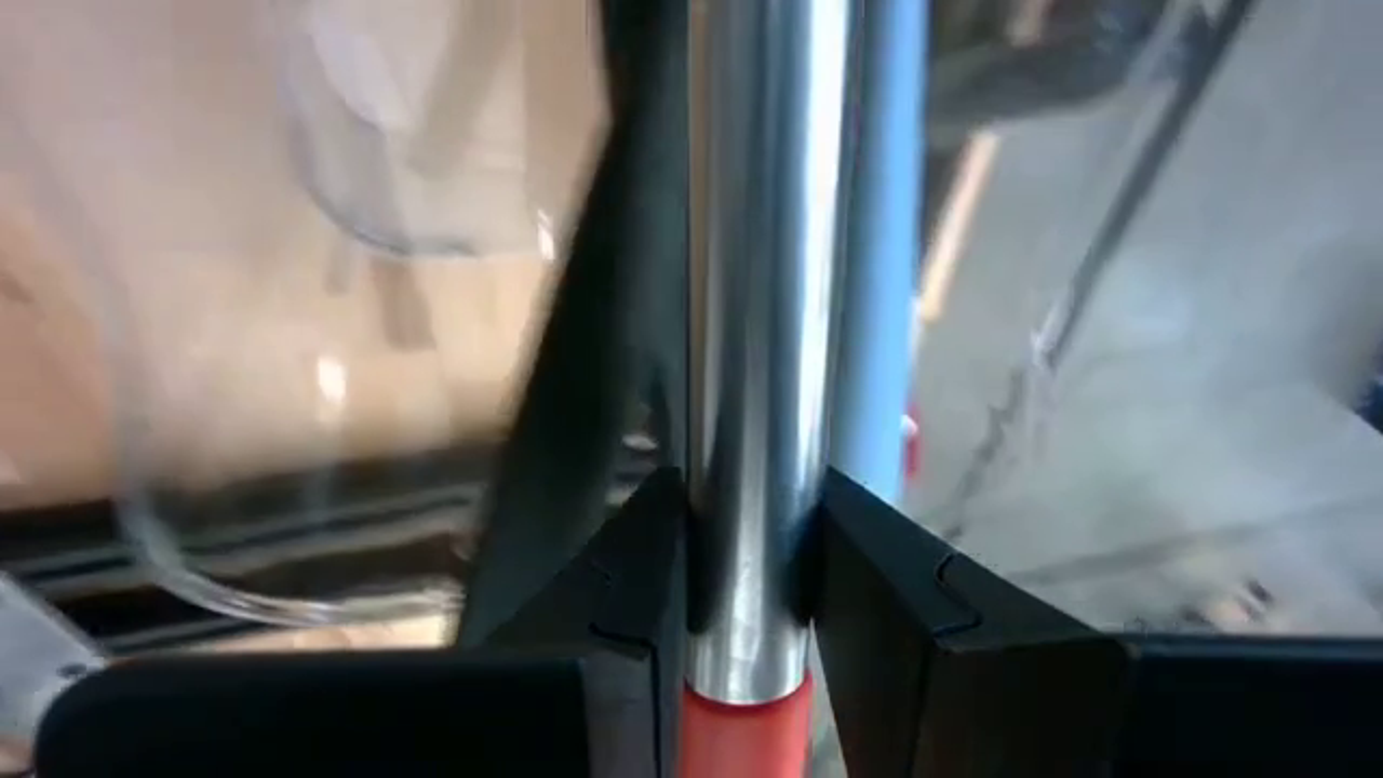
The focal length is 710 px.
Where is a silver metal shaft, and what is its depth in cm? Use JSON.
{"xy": [770, 44], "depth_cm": 7.1}
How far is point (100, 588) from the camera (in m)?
0.24
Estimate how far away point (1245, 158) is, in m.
1.29
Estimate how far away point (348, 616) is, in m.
0.29
